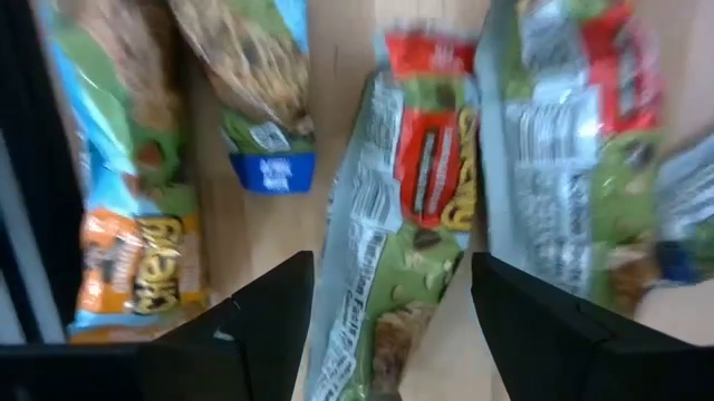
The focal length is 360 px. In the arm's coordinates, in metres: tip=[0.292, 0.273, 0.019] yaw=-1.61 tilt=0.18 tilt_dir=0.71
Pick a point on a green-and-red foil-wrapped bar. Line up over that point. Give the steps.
Green-and-red foil-wrapped bar: pixel (418, 223)
Spot straight below the gripper: (393, 266)
Error right in the picture ≈ 0.006 m
Error up in the picture ≈ 0.016 m
Picture right, in the arm's axes = (cos(yaw), sin(yaw)) = (cos(-1.61), sin(-1.61)) = (-0.039, -0.999)
Picture up, in the arm's axes = (-sin(yaw), cos(yaw)) = (0.999, -0.039)
Move = error right × picture right + error up × picture up = 0.006 × (-0.039, -0.999) + 0.016 × (0.999, -0.039) = (0.016, -0.007) m
Goal = tip + move = (0.292, 0.273) + (0.016, -0.007) = (0.308, 0.266) m
Length of the move = √(0.016² + (-0.007)²) = 0.017 m
Lined up already (within 0.02 m)? 0.017 < 0.02, so yes
